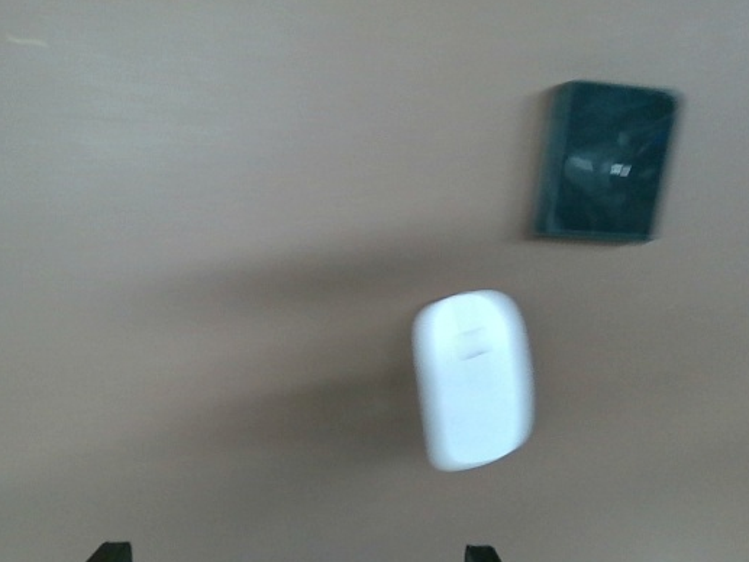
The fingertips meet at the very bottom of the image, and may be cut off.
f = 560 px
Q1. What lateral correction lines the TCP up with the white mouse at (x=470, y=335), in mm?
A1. Right: 87 millimetres.

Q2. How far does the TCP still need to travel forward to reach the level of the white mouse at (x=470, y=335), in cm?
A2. 16.1 centimetres.

